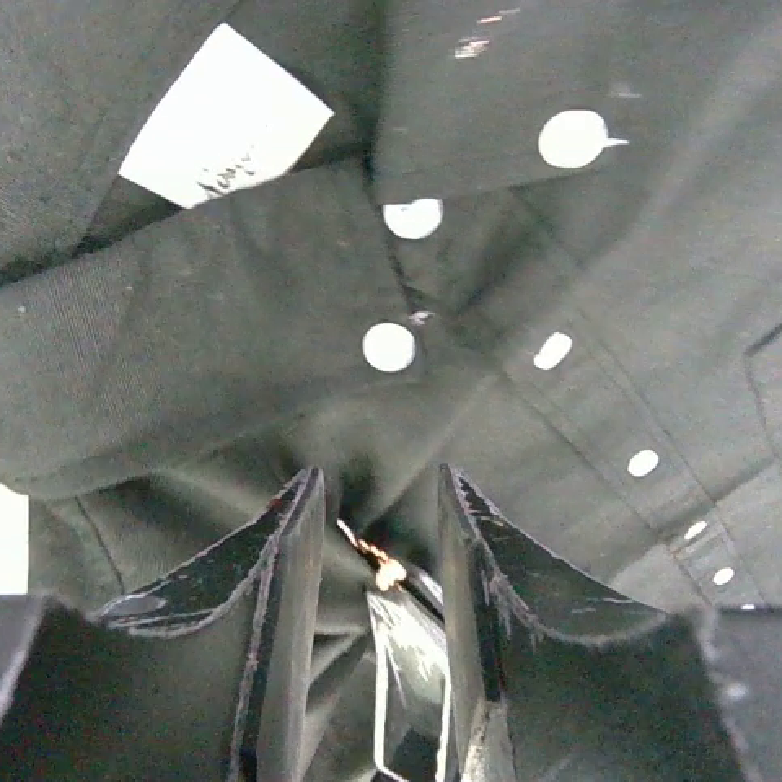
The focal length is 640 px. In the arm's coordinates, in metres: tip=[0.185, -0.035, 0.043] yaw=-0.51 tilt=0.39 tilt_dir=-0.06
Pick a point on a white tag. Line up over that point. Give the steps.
White tag: pixel (237, 121)
Spot straight below the gripper: (347, 409)
Gap right in the picture ≈ -0.017 m
Gap up in the picture ≈ 0.075 m
Picture right, in the arm's axes = (cos(yaw), sin(yaw)) = (cos(-0.51), sin(-0.51)) = (0.873, -0.488)
Picture up, in the arm's axes = (-sin(yaw), cos(yaw)) = (0.488, 0.873)
Move = gap right × picture right + gap up × picture up = -0.017 × (0.873, -0.488) + 0.075 × (0.488, 0.873) = (0.022, 0.074) m
Target = tip + move = (0.185, -0.035) + (0.022, 0.074) = (0.207, 0.039) m
Distance to move = √(0.022² + 0.074²) = 0.077 m
Lined up before the move (within 0.02 m)? 0.077 ≥ 0.02, so no
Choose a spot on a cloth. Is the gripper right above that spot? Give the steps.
Cloth: pixel (142, 359)
Spot straight below the gripper: (347, 409)
Gap right in the picture ≈ -0.044 m
Gap up in the picture ≈ 0.033 m
Picture right, in the arm's axes = (cos(yaw), sin(yaw)) = (cos(-0.51), sin(-0.51)) = (0.873, -0.488)
Picture up, in the arm's axes = (-sin(yaw), cos(yaw)) = (0.488, 0.873)
Move = gap right × picture right + gap up × picture up = -0.044 × (0.873, -0.488) + 0.033 × (0.488, 0.873) = (-0.022, 0.050) m
Target = tip + move = (0.185, -0.035) + (-0.022, 0.050) = (0.163, 0.015) m
Distance to move = √((-0.022)² + 0.050²) = 0.055 m
Lined up (within 0.02 m)? 0.055 ≥ 0.02, so no
